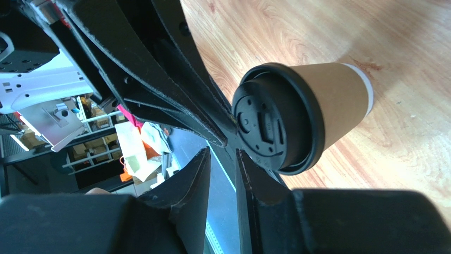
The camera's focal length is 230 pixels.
How far is it, along the gripper's heading, from the fingertips to the cup near (338, 95)?
Answer: around 0.036 meters
Side of the cup near (338, 95) with respect to the end effector: left or right?
Answer: right
